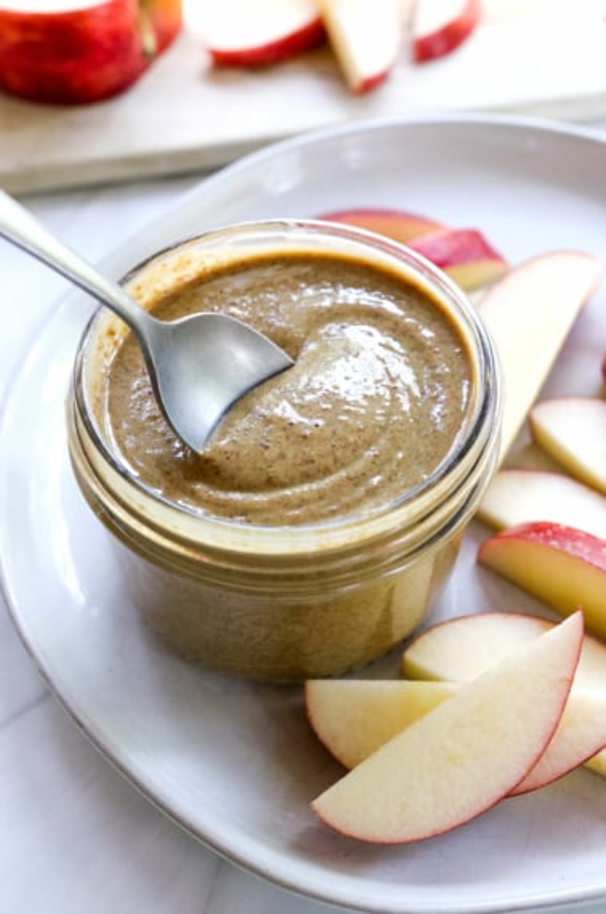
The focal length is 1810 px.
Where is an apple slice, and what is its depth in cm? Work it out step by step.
Location: (460, 748)
Edges: (348, 834), (579, 648)
Span in the image = √((579 − 348)² + (834 − 648)²) = 297 px
Physical span ≈ 5.9 cm
Depth = focal length × physical span ÷ span in the image = 1810 × 5.9 ÷ 297 = 36.0 cm
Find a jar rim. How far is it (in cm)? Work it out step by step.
Location: (347, 523)
Edges: (116, 475), (491, 347)
Span in the image = √((491 − 116)² + (475 − 347)²) = 396 px
Physical span ≈ 7.9 cm
Depth = focal length × physical span ÷ span in the image = 1810 × 7.9 ÷ 396 = 36.1 cm
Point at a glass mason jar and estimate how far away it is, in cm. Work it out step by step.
Location: (282, 566)
Edges: (279, 679), (292, 220)
Span in the image = √((292 − 279)² + (679 − 220)²) = 459 px
Physical span ≈ 9.5 cm
Depth = focal length × physical span ÷ span in the image = 1810 × 9.5 ÷ 459 = 37.5 cm
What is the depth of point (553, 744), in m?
0.367
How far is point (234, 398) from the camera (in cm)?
38.8
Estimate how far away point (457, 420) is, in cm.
38.3
